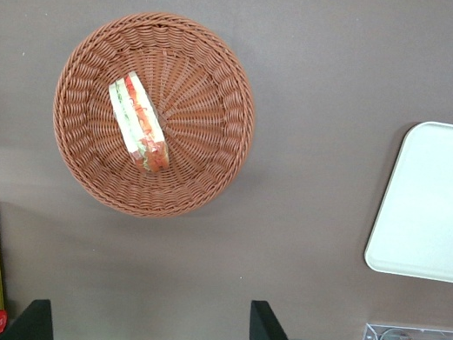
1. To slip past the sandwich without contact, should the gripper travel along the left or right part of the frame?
Right.
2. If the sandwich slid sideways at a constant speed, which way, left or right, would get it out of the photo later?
Right.
